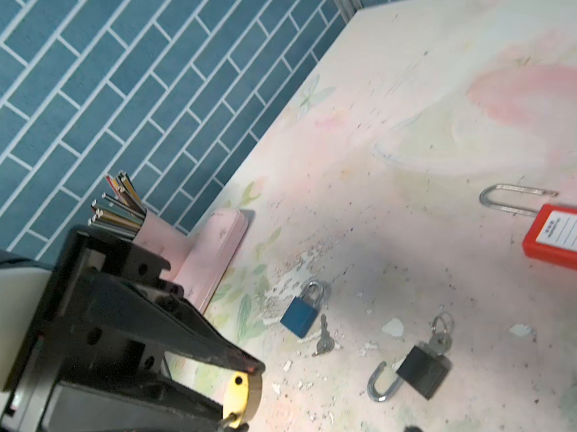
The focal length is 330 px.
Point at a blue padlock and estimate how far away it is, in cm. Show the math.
Location: (298, 318)
Edges: (291, 331), (320, 282)
Size in the image = sqrt((320 - 291)^2 + (331 - 282)^2) = 57 px
Real size ≈ 6.3 cm
Distance from the camera = focal length * real size / size in the image = 330 * 6.3 / 57 = 36.5 cm
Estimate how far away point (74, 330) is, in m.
0.145
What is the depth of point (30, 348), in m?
0.146
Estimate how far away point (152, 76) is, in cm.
60.7
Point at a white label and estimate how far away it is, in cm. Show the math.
Location: (569, 229)
Edges: (563, 248), (572, 213)
Size in the image = sqrt((572 - 563)^2 + (248 - 213)^2) = 36 px
Real size ≈ 2.7 cm
Distance from the camera = focal length * real size / size in the image = 330 * 2.7 / 36 = 24.8 cm
